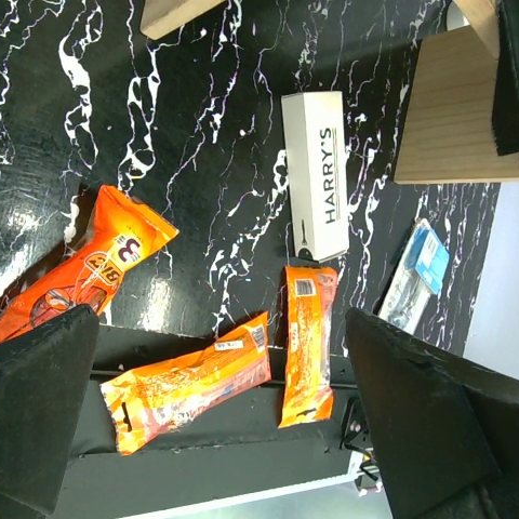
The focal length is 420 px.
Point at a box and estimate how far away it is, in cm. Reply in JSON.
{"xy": [313, 114], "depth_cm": 40.3}
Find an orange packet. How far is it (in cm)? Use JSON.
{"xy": [152, 399], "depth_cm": 35.0}
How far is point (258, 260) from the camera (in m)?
0.429
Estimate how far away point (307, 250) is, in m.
0.441
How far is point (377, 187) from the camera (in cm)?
54.4
